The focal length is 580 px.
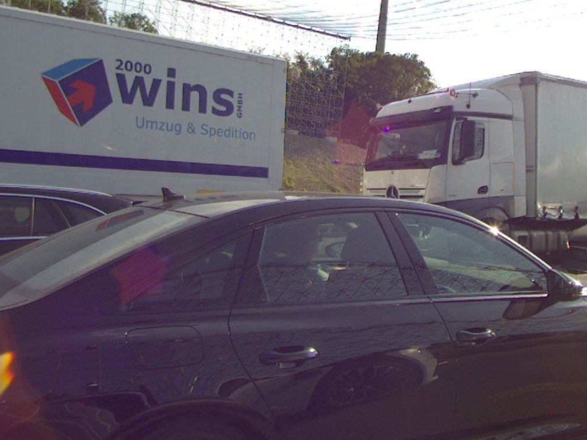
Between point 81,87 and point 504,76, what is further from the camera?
point 504,76

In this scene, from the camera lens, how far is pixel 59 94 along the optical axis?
759cm

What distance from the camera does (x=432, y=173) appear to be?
1095 cm

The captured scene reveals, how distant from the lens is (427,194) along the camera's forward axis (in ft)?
36.1

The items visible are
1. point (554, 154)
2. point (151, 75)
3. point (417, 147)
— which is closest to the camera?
point (151, 75)

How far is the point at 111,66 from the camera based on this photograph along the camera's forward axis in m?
7.91

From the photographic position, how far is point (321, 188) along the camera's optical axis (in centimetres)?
7724

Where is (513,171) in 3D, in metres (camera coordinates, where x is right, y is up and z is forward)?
(4.58, 0.99, 12.12)

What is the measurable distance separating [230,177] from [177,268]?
607 centimetres

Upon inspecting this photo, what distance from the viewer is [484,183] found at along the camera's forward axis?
38.1ft

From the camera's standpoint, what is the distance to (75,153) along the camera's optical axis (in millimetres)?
7739

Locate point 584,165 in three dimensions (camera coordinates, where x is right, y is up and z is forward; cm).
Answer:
(670, 121, 1342)

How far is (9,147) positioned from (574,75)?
1178 centimetres

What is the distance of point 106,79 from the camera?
25.9 ft

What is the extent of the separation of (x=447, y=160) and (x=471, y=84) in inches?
81.1

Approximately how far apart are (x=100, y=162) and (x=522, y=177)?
883 centimetres

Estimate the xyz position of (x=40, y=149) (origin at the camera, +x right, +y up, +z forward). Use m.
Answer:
(-3.35, 0.90, 7.54)

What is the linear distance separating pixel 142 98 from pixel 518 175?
313 inches

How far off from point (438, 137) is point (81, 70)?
8571mm

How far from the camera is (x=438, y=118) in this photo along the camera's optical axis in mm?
12397

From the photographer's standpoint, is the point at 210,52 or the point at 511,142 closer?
the point at 210,52

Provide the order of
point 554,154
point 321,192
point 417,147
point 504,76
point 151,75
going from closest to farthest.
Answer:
1. point 151,75
2. point 417,147
3. point 504,76
4. point 554,154
5. point 321,192

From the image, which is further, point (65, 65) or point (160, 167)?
point (160, 167)
